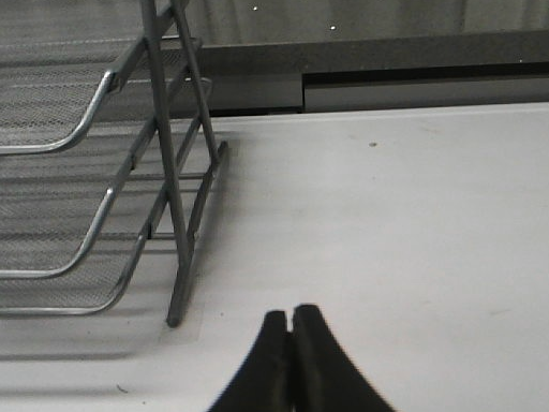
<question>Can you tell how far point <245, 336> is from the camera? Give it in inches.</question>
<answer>roughly 15.5 inches</answer>
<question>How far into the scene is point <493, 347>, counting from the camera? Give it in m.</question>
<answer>roughly 0.366 meters</answer>
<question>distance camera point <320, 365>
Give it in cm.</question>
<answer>roughly 8.6 centimeters</answer>
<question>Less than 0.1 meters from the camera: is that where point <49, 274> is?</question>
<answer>no</answer>
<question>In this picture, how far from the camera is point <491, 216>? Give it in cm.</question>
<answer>roughly 48.7 centimeters</answer>
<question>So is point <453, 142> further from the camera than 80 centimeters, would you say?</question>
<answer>no</answer>
